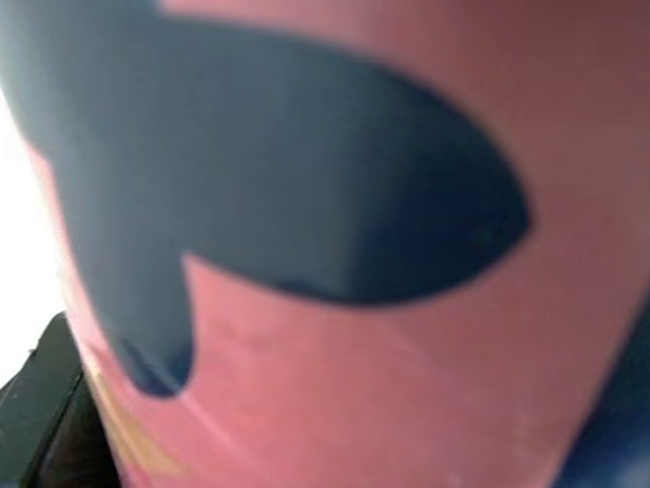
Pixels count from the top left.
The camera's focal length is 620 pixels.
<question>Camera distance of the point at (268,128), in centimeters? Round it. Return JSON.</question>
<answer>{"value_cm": 4}</answer>
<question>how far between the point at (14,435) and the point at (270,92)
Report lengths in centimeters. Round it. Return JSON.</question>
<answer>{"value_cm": 5}</answer>
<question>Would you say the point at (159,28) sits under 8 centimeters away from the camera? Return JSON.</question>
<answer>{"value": true}</answer>
